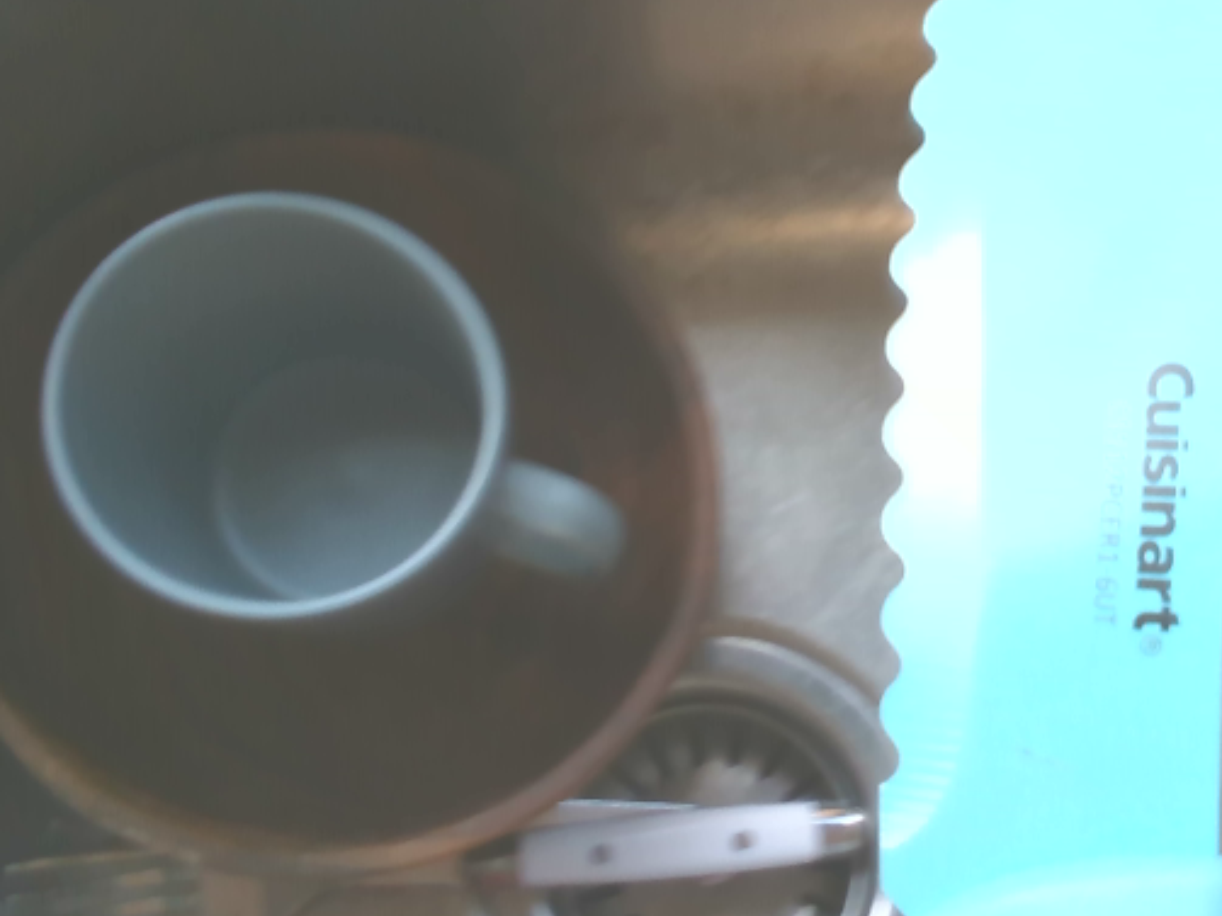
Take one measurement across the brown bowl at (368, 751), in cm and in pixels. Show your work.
Real size ≈ 16.7 cm
Opposite edges: (358, 134), (358, 871)
Size in the image = 871 − 134 = 737 px
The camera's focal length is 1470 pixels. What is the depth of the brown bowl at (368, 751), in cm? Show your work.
Distance from the camera = focal length × real size ÷ size in the image = 1470 × 16.7 ÷ 737 = 33.3 cm
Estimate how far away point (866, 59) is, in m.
0.363
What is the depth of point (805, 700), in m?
0.379
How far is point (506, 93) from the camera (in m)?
0.357
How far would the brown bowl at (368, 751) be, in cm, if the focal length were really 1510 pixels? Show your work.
Distance from the camera = focal length × real size ÷ size in the image = 1510 × 16.7 ÷ 737 = 34.2 cm
